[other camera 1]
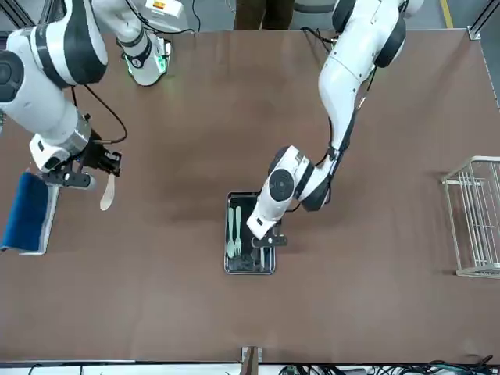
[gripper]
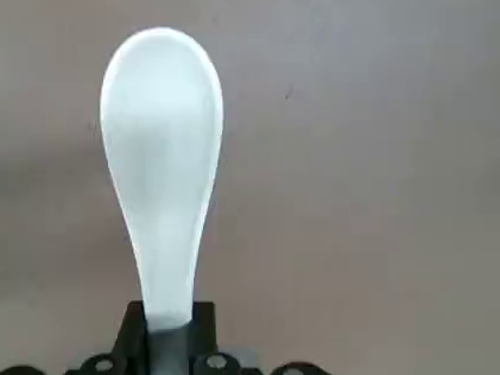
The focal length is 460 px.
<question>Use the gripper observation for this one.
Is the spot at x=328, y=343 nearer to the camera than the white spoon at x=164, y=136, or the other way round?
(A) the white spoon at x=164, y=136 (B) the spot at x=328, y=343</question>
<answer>(A)</answer>
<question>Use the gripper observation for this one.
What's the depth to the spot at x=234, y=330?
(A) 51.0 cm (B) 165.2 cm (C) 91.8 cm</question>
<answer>(A)</answer>
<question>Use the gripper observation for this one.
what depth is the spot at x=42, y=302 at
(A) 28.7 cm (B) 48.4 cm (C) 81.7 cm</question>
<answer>(B)</answer>
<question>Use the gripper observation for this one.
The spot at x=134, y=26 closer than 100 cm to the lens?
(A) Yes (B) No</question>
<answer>(A)</answer>
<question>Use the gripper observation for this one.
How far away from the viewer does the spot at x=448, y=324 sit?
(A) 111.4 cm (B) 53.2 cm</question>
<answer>(B)</answer>
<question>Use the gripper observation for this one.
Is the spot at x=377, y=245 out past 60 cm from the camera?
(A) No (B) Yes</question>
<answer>(A)</answer>
